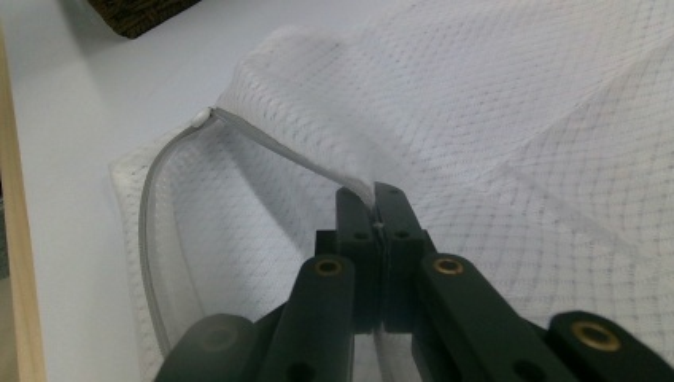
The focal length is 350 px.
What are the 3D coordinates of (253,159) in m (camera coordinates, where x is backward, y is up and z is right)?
(-0.185, 0.016, -0.044)

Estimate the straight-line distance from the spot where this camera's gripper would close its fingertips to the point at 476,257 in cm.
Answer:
6.3

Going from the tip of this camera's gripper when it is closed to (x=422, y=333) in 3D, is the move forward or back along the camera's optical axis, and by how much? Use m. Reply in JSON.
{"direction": "back", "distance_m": 0.040}

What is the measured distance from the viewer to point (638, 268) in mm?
131

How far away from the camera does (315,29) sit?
0.229 meters

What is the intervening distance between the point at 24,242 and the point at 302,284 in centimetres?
22.7

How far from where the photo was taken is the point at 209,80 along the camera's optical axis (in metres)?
0.238

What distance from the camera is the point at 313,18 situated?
24.8 cm

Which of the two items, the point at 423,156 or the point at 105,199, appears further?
the point at 105,199

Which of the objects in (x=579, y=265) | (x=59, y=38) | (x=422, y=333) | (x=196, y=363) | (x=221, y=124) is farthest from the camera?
(x=59, y=38)

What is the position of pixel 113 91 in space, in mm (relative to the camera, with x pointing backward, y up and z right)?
(-255, 74, -166)

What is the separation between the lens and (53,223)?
0.207 metres

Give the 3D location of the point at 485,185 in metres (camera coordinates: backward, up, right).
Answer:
(-0.159, 0.002, 0.069)

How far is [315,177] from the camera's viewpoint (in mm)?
165

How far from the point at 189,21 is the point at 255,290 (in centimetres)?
23.6

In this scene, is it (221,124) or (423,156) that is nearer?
(423,156)

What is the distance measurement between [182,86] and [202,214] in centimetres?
11.2

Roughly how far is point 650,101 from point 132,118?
29.9 cm

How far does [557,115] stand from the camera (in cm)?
17.1

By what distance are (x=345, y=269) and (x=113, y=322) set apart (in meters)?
0.155

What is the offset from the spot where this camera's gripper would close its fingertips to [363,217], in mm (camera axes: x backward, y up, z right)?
(22, 0, -2)

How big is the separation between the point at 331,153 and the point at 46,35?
343 millimetres

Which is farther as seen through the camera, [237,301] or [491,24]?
[491,24]

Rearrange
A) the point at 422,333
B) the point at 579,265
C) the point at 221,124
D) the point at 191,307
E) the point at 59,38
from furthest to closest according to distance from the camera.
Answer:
the point at 59,38 → the point at 221,124 → the point at 191,307 → the point at 579,265 → the point at 422,333

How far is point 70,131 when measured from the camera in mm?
244

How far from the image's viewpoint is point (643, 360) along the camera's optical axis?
50 mm

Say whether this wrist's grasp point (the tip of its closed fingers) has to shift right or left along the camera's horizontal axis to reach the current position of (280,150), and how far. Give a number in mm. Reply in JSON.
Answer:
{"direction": "left", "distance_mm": 34}
